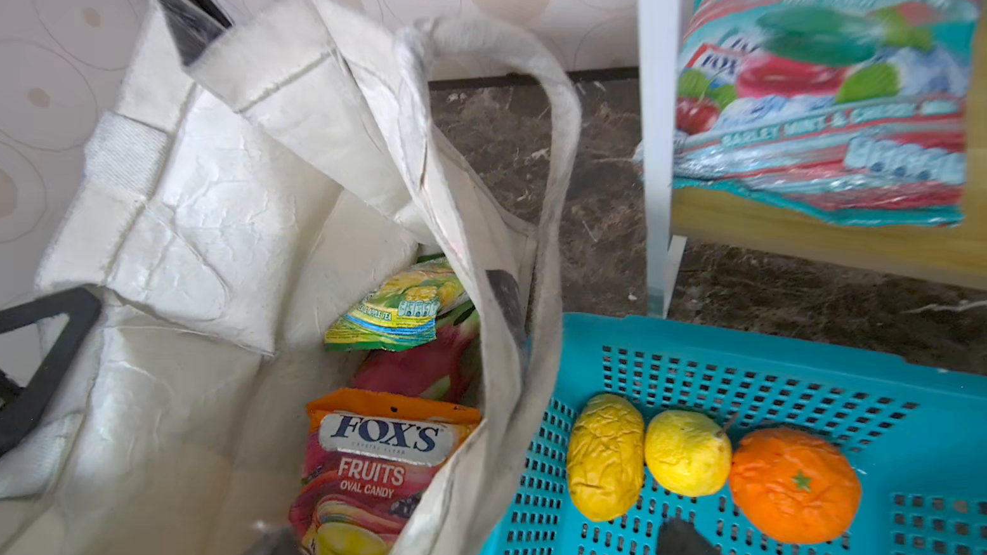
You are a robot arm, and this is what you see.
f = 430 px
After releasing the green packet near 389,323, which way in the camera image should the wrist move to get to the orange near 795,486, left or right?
Right
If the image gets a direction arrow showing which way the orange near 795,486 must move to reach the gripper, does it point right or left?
Left
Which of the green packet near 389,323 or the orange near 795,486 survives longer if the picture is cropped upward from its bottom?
The green packet
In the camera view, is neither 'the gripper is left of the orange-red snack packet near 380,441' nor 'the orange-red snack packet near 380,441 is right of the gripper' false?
No
